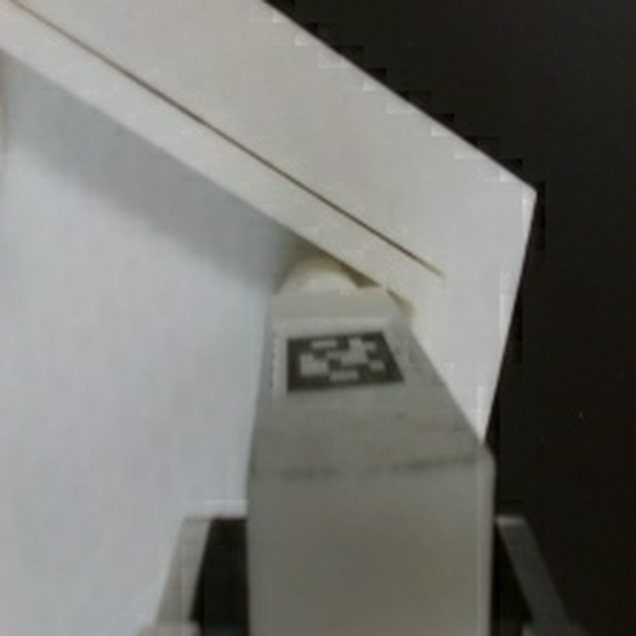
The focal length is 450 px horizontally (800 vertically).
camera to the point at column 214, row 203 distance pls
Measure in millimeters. Around 140 millimeters
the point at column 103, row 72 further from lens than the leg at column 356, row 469 Yes
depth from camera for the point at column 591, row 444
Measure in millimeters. Around 162 millimeters
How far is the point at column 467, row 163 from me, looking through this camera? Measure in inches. Around 4.7 inches
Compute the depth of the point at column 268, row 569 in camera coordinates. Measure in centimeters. Around 6.4 centimeters
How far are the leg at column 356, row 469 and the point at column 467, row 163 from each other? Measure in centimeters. Around 7.5 centimeters
